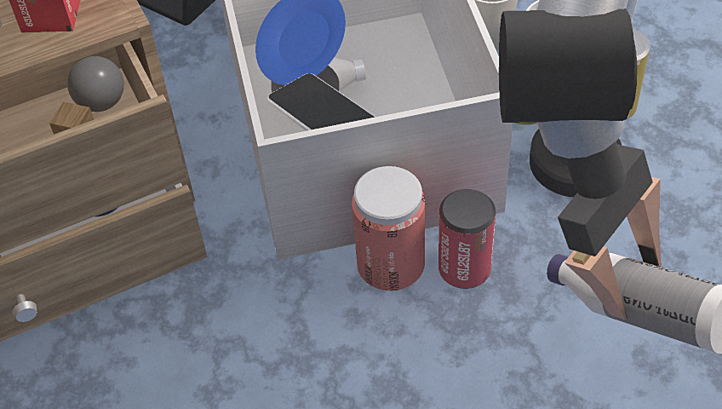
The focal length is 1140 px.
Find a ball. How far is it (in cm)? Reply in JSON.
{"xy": [95, 83], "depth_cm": 133.5}
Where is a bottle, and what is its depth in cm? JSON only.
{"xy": [655, 300], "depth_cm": 105.1}
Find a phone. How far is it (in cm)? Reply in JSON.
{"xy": [315, 104], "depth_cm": 146.1}
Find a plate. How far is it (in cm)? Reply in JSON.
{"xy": [299, 38], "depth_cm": 157.0}
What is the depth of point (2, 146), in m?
1.358
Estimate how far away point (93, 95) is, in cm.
133.9
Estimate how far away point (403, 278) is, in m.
1.383
